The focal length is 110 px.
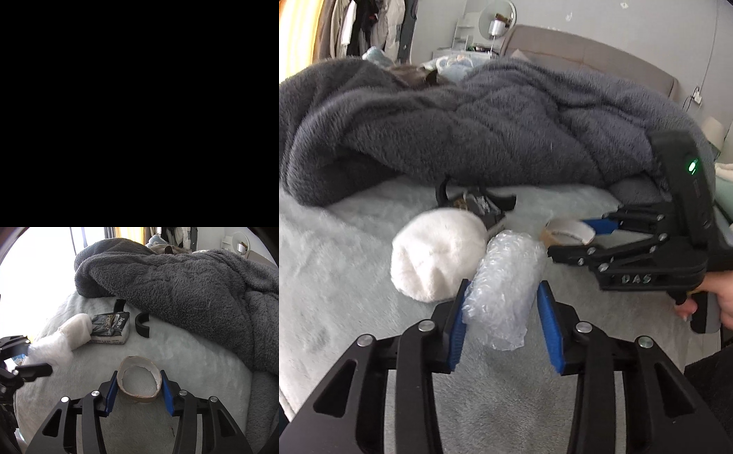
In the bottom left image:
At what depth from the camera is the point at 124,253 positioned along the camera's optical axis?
0.201 metres

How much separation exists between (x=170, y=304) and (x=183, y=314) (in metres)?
0.026

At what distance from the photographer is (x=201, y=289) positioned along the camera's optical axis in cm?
13.1

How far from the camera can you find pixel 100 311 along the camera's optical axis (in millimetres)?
216

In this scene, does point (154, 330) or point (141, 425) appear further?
point (154, 330)

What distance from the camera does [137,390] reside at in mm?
112

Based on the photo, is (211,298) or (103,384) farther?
(211,298)

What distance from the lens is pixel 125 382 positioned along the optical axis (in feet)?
0.390

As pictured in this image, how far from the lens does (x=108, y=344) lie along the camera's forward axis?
15.6 cm

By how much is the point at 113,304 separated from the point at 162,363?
0.581 feet

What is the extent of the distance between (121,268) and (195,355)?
8.03 inches

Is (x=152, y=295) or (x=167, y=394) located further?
(x=152, y=295)

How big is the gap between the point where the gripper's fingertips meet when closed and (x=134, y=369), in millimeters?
9

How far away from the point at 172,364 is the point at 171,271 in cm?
17.1

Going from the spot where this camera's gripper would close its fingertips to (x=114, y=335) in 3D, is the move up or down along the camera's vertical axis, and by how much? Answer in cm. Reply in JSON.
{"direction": "up", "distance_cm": 5.0}

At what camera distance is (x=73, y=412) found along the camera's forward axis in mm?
58

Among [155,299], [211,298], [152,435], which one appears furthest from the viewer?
[155,299]

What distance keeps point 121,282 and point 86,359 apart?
0.145m

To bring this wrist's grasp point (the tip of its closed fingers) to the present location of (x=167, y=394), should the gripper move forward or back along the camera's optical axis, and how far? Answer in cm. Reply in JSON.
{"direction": "back", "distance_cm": 4.8}

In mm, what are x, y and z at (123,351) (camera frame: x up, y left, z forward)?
(-10, 22, 147)

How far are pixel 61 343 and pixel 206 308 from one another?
19.0 centimetres

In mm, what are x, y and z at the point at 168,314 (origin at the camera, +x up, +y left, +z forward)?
(50, -48, 169)

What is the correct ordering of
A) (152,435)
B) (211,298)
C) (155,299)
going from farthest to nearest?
(155,299), (211,298), (152,435)

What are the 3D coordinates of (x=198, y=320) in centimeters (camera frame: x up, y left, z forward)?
(3.8, -9.0, 14.4)

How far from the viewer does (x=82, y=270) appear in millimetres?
179

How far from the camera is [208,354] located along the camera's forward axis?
0.140 meters

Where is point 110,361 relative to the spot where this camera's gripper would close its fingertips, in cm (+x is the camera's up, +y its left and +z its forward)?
(1.5, 3.9, 0.8)
